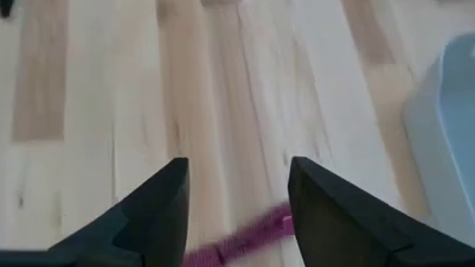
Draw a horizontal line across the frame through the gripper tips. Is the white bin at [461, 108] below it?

no

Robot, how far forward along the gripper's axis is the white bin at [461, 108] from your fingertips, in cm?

19.4

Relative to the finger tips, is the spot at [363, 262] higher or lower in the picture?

lower

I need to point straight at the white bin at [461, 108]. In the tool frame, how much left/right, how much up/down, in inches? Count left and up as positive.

-7.8, -2.1

